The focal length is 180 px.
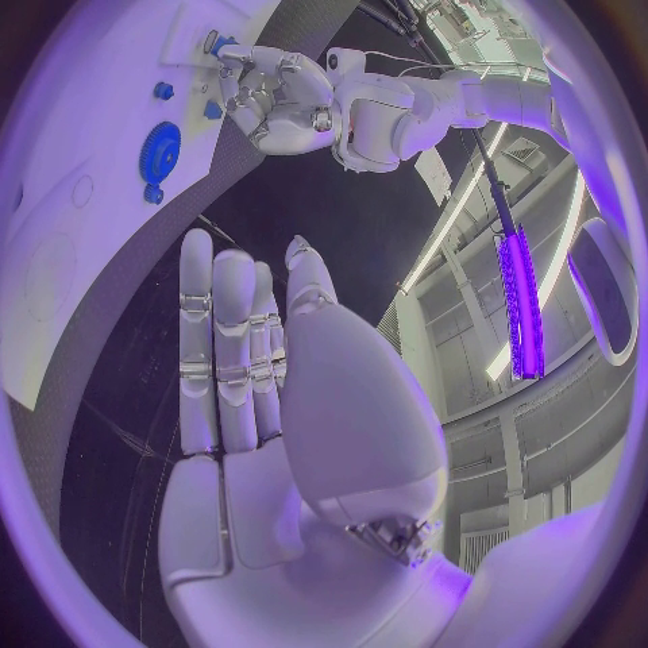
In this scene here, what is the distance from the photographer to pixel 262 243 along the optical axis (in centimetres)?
97.6

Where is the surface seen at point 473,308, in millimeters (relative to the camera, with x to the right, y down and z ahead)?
(1931, -153, 1772)

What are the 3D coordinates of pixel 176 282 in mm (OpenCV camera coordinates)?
(-643, -150, 672)

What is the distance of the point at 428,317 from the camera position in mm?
2802

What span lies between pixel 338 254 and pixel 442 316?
2.505m

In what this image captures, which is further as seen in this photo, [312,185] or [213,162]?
[312,185]

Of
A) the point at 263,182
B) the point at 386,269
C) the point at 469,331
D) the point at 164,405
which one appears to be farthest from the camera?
the point at 469,331

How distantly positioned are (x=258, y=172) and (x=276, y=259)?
41.2 cm

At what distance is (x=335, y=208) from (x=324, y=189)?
105 mm

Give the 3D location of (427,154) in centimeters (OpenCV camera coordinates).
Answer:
(68.7, -85.1, 83.0)

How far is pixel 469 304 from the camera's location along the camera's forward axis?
182.7 cm

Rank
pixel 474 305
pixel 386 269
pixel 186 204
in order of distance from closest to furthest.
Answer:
pixel 186 204 → pixel 386 269 → pixel 474 305

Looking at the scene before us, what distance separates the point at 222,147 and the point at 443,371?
10.481 feet

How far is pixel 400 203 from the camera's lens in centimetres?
95.9

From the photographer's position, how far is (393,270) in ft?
3.760

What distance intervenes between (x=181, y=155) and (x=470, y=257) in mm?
3386

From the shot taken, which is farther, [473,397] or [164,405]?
[473,397]

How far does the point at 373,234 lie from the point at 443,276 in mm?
2414

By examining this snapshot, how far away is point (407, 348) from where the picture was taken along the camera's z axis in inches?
83.27

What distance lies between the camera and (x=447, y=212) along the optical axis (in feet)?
6.375

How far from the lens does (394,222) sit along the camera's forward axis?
100.7 cm

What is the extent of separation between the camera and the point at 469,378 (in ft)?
6.771

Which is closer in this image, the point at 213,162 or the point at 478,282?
the point at 213,162
